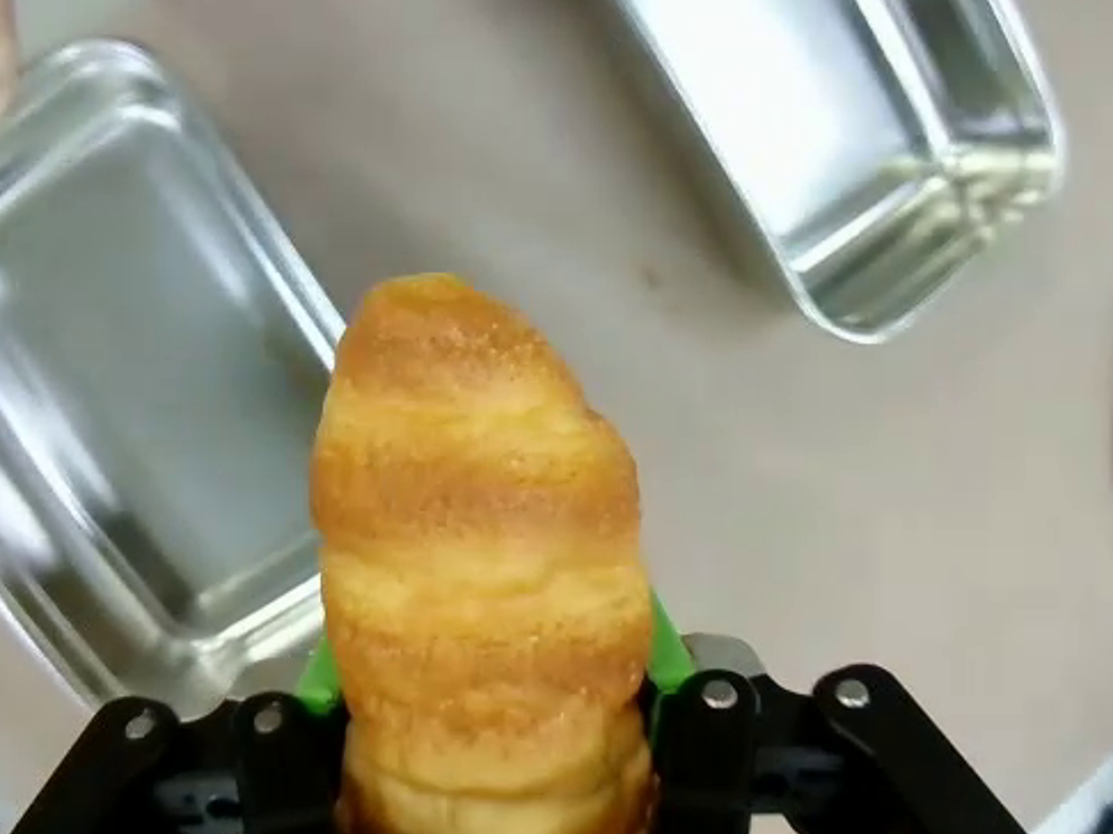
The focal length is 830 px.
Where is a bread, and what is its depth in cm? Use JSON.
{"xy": [482, 548], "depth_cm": 10.0}
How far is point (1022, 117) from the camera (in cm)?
22.5
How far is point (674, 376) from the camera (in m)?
0.276
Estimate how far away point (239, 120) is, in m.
0.246
